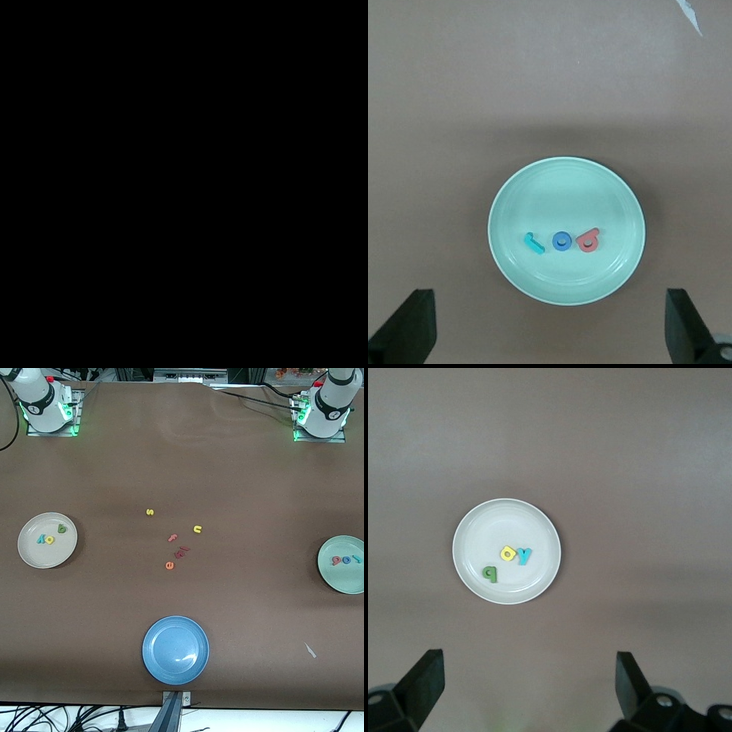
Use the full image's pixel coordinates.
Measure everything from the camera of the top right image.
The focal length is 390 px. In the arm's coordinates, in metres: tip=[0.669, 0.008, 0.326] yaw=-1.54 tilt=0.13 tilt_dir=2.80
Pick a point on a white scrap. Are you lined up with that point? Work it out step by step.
White scrap: pixel (688, 13)
Going straight down, the gripper lands at: (581, 142)
Error right in the picture ≈ 0.130 m
Error up in the picture ≈ 0.155 m
Picture right, in the arm's axes = (cos(yaw), sin(yaw)) = (cos(-1.54), sin(-1.54)) = (0.031, -1.000)
Picture up, in the arm's axes = (-sin(yaw), cos(yaw)) = (1.000, 0.031)
Move = error right × picture right + error up × picture up = 0.130 × (0.031, -1.000) + 0.155 × (1.000, 0.031) = (0.159, -0.125) m
Target = tip + move = (0.669, 0.008) + (0.159, -0.125) = (0.828, -0.117) m
Length of the move = √(0.159² + (-0.125)²) = 0.202 m
Lined up (within 0.02 m)? 0.202 ≥ 0.02, so no
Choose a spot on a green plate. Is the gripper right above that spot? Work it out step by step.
Green plate: pixel (565, 292)
Going straight down, the gripper lands at: (581, 142)
Error right in the picture ≈ -0.022 m
Error up in the picture ≈ -0.201 m
Picture right, in the arm's axes = (cos(yaw), sin(yaw)) = (cos(-1.54), sin(-1.54)) = (0.031, -1.000)
Picture up, in the arm's axes = (-sin(yaw), cos(yaw)) = (1.000, 0.031)
Move = error right × picture right + error up × picture up = -0.022 × (0.031, -1.000) + (-0.201) × (1.000, 0.031) = (-0.202, 0.016) m
Target = tip + move = (0.669, 0.008) + (-0.202, 0.016) = (0.467, 0.024) m
Length of the move = √((-0.202)² + 0.016²) = 0.203 m
Lined up (within 0.02 m)? 0.203 ≥ 0.02, so no
